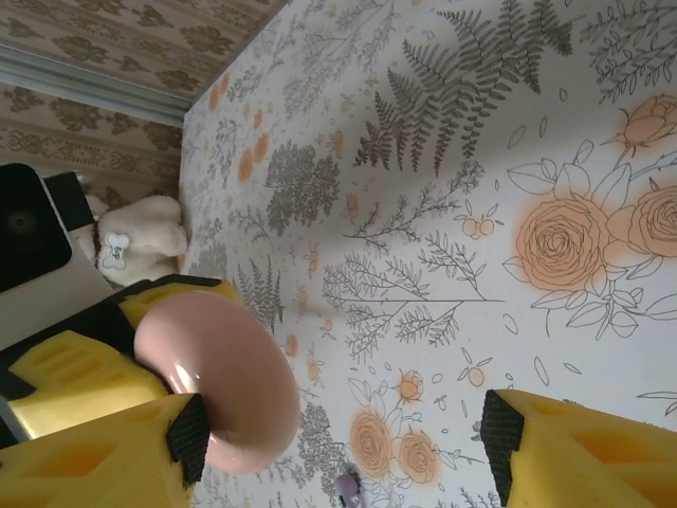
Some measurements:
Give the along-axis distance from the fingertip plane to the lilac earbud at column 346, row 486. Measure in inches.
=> 4.3 in
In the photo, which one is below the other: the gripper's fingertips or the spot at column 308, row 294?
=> the gripper's fingertips
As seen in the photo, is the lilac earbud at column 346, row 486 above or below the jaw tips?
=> below
